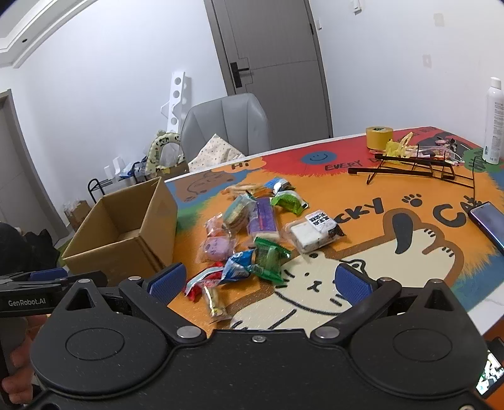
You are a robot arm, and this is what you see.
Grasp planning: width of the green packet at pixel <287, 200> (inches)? 1.3 in
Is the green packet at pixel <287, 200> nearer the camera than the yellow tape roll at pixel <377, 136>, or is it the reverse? the green packet
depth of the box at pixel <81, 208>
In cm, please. 209.7 cm
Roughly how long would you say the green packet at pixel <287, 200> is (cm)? 6.0 cm
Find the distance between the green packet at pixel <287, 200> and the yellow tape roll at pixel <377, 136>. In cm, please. 34.6 cm
